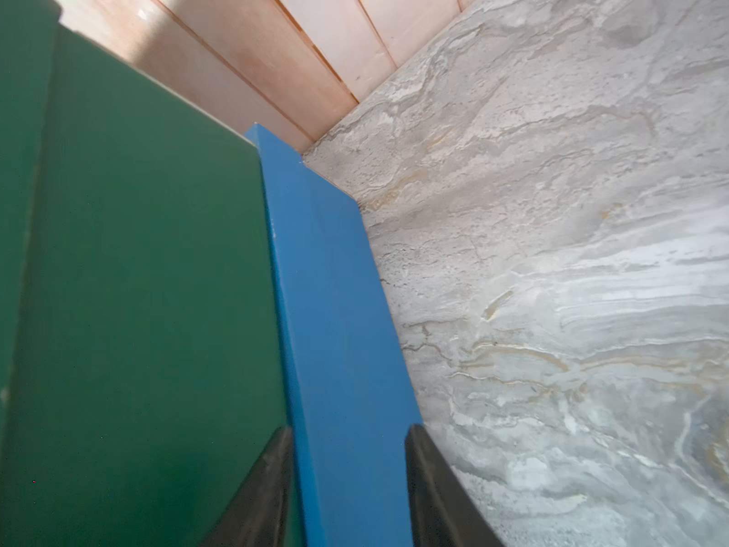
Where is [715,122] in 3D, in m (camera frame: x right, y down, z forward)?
(0.182, -0.073, 0.167)

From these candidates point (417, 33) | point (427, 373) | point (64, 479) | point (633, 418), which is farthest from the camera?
point (417, 33)

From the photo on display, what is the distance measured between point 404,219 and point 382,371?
118mm

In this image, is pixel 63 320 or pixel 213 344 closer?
pixel 63 320

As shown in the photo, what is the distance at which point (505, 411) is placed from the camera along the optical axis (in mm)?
196

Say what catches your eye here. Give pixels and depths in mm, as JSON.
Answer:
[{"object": "blue lid", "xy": [333, 308], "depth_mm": 175}]

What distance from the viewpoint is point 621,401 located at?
0.552 ft

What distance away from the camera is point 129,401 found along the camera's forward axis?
0.265 feet

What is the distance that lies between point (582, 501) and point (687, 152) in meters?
0.18

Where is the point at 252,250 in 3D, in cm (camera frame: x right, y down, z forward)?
(-5.3, -1.0, 14.0)

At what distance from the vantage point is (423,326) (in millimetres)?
232

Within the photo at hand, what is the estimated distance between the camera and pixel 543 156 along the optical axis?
0.21 metres

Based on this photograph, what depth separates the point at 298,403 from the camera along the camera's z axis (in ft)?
0.41

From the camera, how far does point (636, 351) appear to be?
168 mm

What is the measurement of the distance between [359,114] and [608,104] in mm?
195

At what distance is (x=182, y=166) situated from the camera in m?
0.12

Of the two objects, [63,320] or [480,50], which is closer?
[63,320]

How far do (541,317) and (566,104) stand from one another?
131mm
